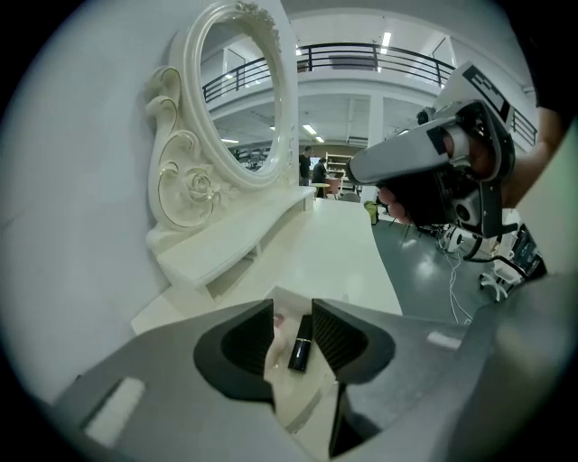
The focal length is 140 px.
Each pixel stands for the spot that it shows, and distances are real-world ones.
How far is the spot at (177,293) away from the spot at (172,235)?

11.6 cm

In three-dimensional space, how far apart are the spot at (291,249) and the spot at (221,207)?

20.9 cm

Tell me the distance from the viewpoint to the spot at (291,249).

36.7 cm

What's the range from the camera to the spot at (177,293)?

20.8 cm

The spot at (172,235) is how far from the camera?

20.0 cm

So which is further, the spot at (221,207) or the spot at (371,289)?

the spot at (221,207)

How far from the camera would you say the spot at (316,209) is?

66.5 cm

